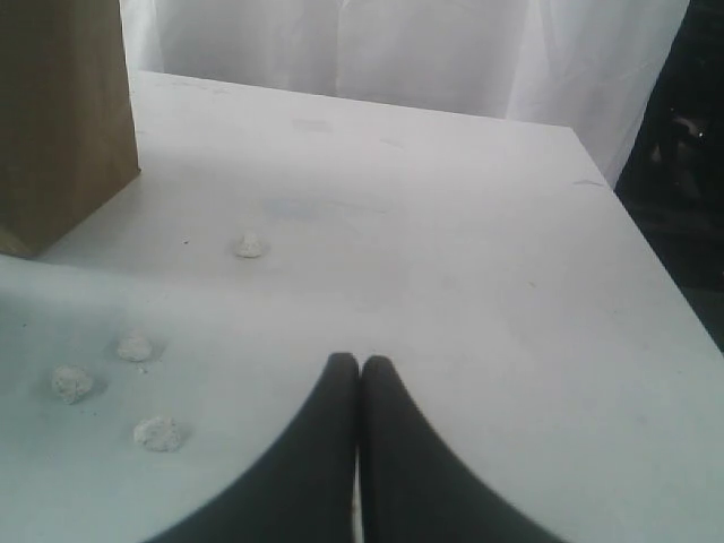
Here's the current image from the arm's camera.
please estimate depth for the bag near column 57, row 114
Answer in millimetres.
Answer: 380 mm.
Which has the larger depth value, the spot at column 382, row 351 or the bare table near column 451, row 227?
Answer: The bare table near column 451, row 227.
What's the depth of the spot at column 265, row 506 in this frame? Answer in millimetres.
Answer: 65 mm.
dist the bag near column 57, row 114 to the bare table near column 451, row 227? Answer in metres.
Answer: 0.314 m.
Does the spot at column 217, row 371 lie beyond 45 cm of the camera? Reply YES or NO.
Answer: NO.
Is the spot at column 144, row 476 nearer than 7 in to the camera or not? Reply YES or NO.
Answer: NO.
